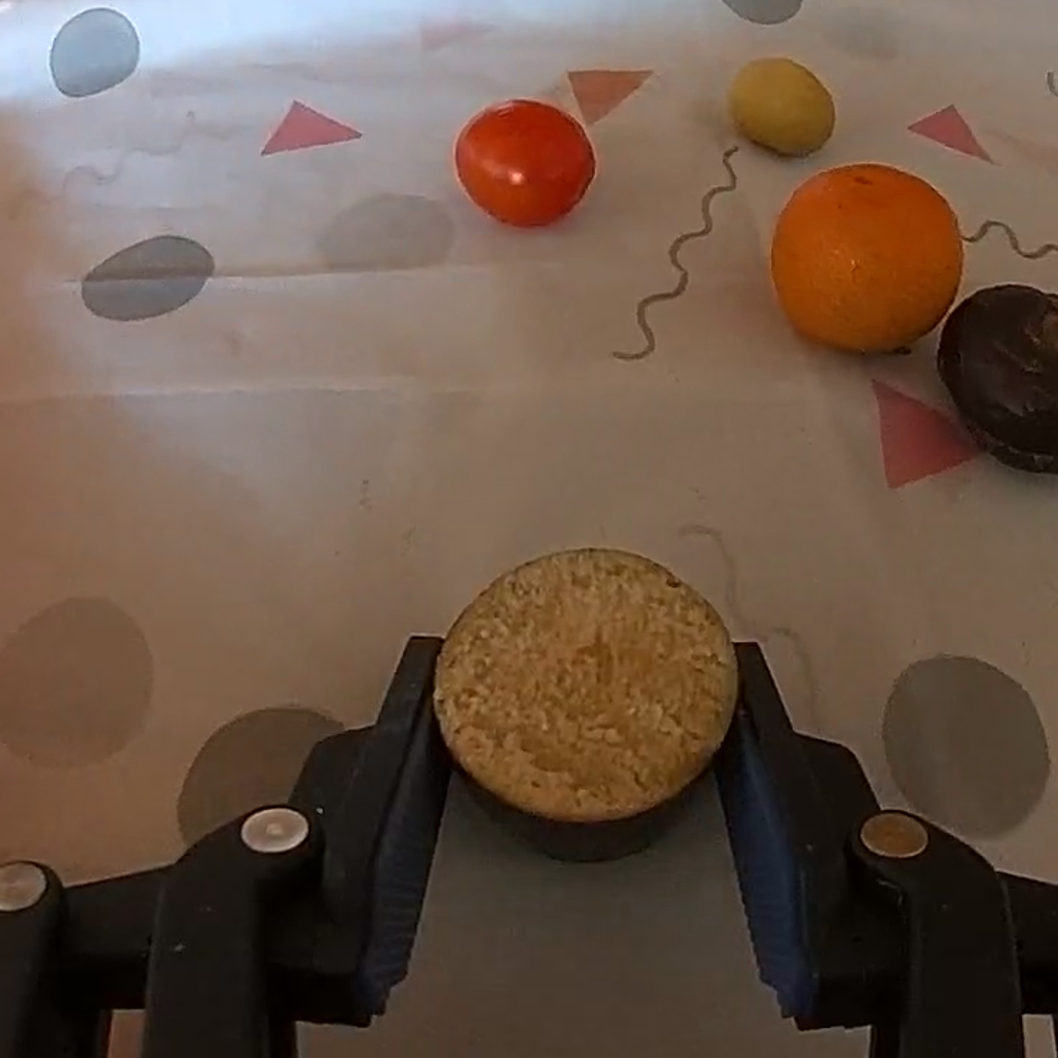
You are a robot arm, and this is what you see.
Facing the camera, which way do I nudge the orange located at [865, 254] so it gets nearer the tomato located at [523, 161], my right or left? right
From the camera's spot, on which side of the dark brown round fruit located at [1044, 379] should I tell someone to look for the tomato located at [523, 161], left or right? left
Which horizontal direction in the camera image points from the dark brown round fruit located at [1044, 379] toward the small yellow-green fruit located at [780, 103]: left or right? left
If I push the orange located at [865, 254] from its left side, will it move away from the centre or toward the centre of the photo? away from the centre
